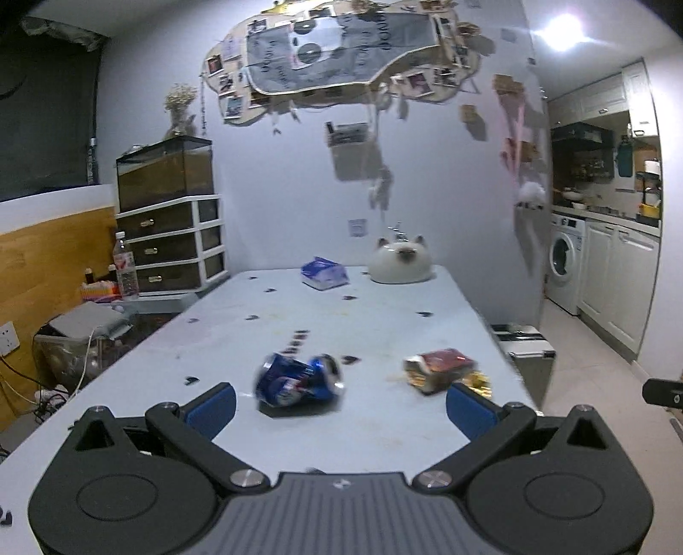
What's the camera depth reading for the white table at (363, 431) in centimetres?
33.8 centimetres.
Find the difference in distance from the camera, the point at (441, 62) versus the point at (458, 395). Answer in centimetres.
62.4 centimetres.
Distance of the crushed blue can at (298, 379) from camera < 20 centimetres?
No.
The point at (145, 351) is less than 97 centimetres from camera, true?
Yes.
